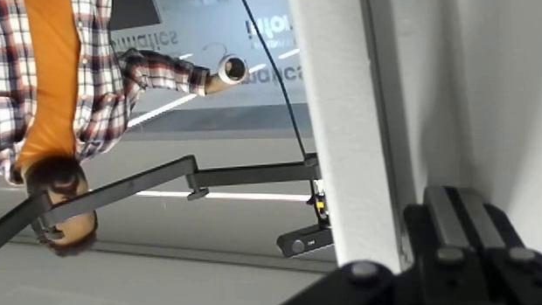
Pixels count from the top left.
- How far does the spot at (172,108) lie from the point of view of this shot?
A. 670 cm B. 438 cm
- B
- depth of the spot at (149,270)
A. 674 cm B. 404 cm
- B
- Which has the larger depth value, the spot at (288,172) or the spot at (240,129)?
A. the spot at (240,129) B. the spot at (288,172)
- A
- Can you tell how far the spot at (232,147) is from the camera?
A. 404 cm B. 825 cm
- A
